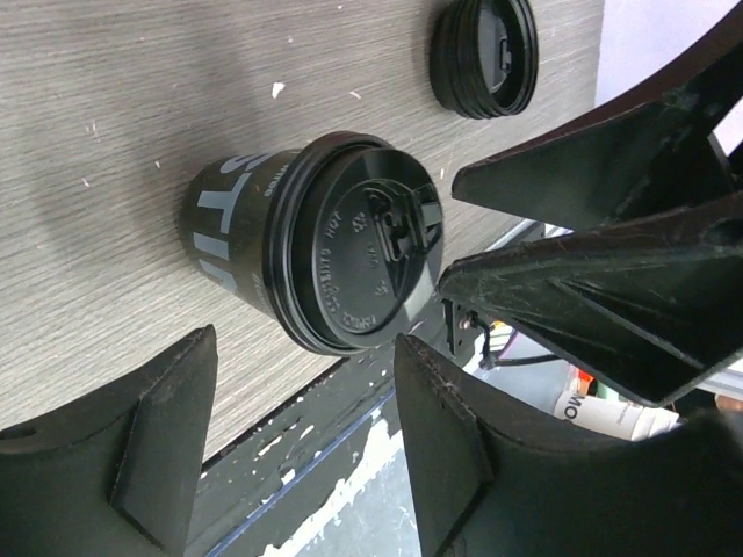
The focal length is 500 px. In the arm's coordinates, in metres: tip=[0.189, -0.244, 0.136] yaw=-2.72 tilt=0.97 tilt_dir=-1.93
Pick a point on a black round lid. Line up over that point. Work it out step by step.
Black round lid: pixel (368, 248)
Going straight down, the gripper lands at: (117, 274)
Error right in the picture ≈ 0.051 m
Error up in the picture ≈ 0.019 m
Picture right, in the arm's axes = (cos(yaw), sin(yaw)) = (cos(-2.72), sin(-2.72)) = (-0.912, -0.409)
Picture up, in the arm's axes = (-sin(yaw), cos(yaw)) = (0.409, -0.912)
Move = error right · picture right + error up · picture up = 0.051 · (-0.912, -0.409) + 0.019 · (0.409, -0.912) = (-0.039, -0.038) m
New position = tip + move = (0.189, -0.244) + (-0.039, -0.038) = (0.150, -0.282) m
Distance to move = √((-0.039)² + (-0.038)²) = 0.054 m
Lined up to begin with (within 0.02 m)? 0.054 ≥ 0.02, so no
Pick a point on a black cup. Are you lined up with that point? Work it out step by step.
Black cup: pixel (310, 223)
Going straight down, the gripper lands at: (117, 274)
Error right in the picture ≈ 0.023 m
Error up in the picture ≈ 0.031 m
Picture right, in the arm's axes = (cos(yaw), sin(yaw)) = (cos(-2.72), sin(-2.72)) = (-0.912, -0.409)
Picture up, in the arm's axes = (-sin(yaw), cos(yaw)) = (0.409, -0.912)
Move = error right · picture right + error up · picture up = 0.023 · (-0.912, -0.409) + 0.031 · (0.409, -0.912) = (-0.008, -0.038) m
New position = tip + move = (0.189, -0.244) + (-0.008, -0.038) = (0.181, -0.282) m
Distance to move = √((-0.008)² + (-0.038)²) = 0.039 m
Lined up (within 0.02 m)? 0.039 ≥ 0.02, so no
